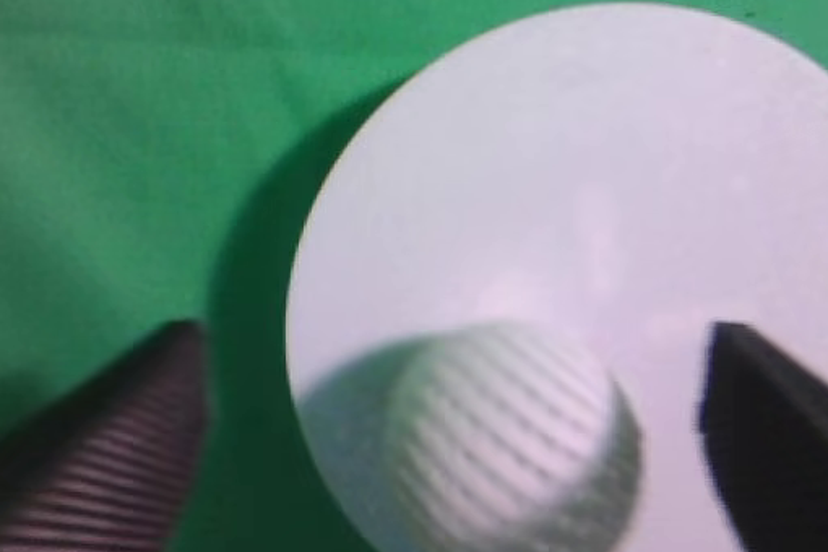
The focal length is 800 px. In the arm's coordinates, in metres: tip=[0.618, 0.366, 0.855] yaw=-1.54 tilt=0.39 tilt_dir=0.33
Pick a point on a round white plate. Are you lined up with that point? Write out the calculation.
Round white plate: at (689, 184)
Where the gripper would land: (460, 383)
Gap right in the image ≈ 0.040 m
Gap up in the image ≈ 0.030 m
Image right, in the arm's axes = (cos(yaw), sin(yaw)) = (cos(-1.54), sin(-1.54)) = (0.031, -1.000)
Image up, in the arm's axes = (-sin(yaw), cos(yaw)) = (1.000, 0.031)
Move = gap right * image right + gap up * image up = 0.040 * (0.031, -1.000) + 0.030 * (1.000, 0.031) = (0.031, -0.039) m
New position = tip + move = (0.618, 0.366) + (0.031, -0.039) = (0.649, 0.327) m
Length of the move = sqrt(0.031^2 + (-0.039)^2) = 0.050 m
Lined up (within 0.02 m)? 0.050 >= 0.02, so no
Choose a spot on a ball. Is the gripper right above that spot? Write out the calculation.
Ball: at (513, 452)
Where the gripper would land: (460, 383)
Gap right in the image ≈ 0.009 m
Gap up in the image ≈ -0.004 m
Image right, in the arm's axes = (cos(yaw), sin(yaw)) = (cos(-1.54), sin(-1.54)) = (0.031, -1.000)
Image up, in the arm's axes = (-sin(yaw), cos(yaw)) = (1.000, 0.031)
Move = gap right * image right + gap up * image up = 0.009 * (0.031, -1.000) + (-0.004) * (1.000, 0.031) = (-0.004, -0.009) m
New position = tip + move = (0.618, 0.366) + (-0.004, -0.009) = (0.614, 0.357) m
Length of the move = sqrt((-0.004)^2 + (-0.009)^2) = 0.010 m
Lined up (within 0.02 m)? 0.010 < 0.02, so yes
